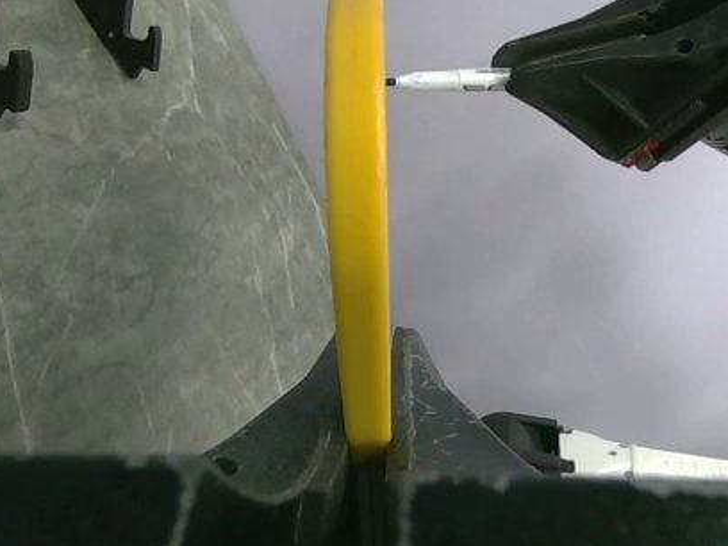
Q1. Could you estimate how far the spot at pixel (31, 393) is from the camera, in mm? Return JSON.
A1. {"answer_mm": 321}

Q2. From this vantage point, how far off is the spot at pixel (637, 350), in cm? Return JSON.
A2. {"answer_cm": 74.7}

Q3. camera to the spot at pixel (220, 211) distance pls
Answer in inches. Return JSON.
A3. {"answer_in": 21.3}

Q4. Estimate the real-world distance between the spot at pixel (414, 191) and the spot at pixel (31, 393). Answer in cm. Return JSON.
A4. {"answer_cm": 51.7}

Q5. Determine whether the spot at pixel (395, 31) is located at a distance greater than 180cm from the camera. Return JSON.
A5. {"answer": false}

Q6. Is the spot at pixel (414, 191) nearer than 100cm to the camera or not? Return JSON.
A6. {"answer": true}

